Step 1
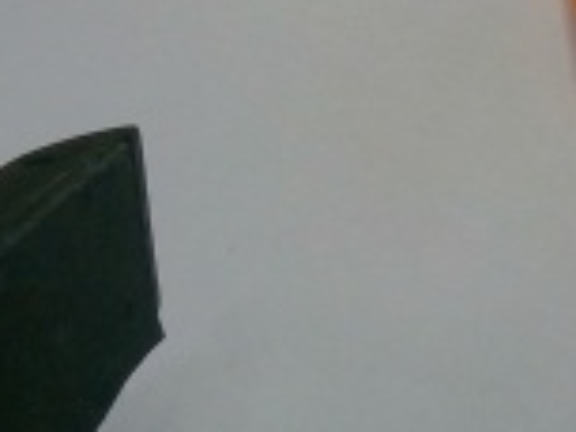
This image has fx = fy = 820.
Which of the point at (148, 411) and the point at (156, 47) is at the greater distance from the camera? The point at (156, 47) sits farther back.
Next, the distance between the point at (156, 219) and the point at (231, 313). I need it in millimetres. Looks like 39 millimetres.
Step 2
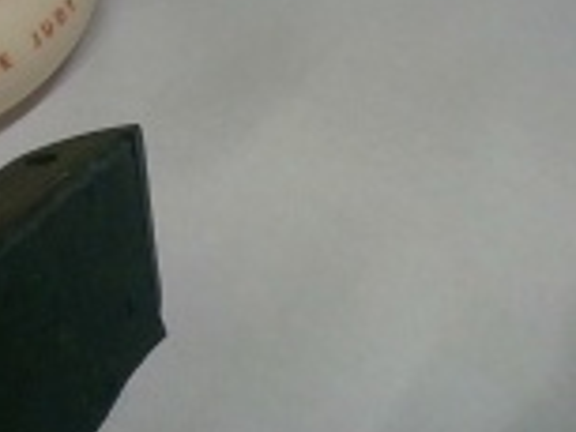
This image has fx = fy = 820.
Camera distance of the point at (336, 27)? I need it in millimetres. Around 212 millimetres.
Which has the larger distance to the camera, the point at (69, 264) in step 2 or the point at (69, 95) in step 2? The farther one is the point at (69, 95) in step 2.
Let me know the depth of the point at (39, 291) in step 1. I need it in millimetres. The depth is 75 millimetres.
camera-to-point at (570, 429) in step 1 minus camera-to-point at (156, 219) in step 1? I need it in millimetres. -50 millimetres, approximately.
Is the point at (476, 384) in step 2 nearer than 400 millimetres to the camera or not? Yes
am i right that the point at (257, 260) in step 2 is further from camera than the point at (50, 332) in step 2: Yes
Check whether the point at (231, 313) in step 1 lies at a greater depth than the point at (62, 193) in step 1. Yes
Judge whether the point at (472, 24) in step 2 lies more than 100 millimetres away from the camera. Yes
